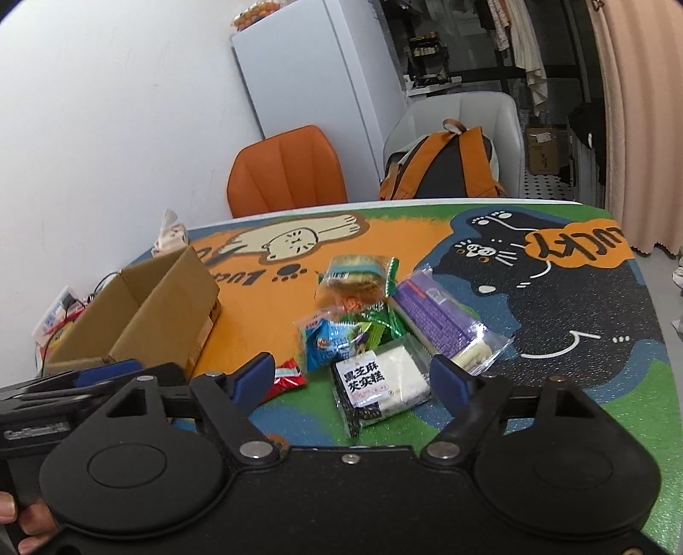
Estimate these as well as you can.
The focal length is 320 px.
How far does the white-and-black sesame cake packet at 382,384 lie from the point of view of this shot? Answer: 8.2 in
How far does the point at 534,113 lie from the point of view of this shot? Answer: 82.1 in
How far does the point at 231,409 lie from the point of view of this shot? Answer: 2.8 in
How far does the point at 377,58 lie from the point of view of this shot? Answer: 43.2 in
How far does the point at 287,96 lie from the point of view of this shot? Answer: 44.5 in
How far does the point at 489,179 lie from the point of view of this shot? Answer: 26.6 in
